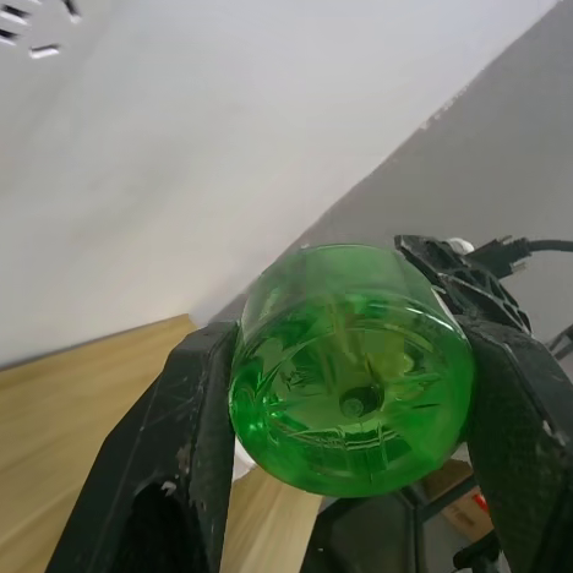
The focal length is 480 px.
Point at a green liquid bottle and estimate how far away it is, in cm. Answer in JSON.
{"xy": [353, 367], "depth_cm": 8.3}
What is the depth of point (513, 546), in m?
0.069
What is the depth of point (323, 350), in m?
0.082
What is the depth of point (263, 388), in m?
0.084
